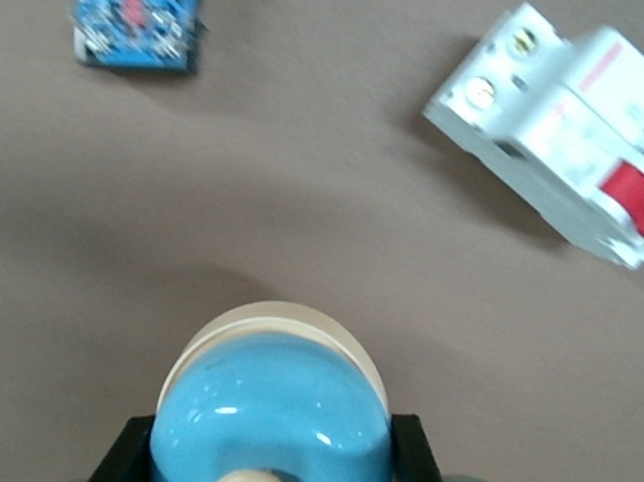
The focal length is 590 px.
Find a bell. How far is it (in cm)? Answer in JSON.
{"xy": [277, 408], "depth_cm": 12.4}
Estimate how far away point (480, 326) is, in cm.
21.8
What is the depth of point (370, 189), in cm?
21.1
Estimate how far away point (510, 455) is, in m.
0.23
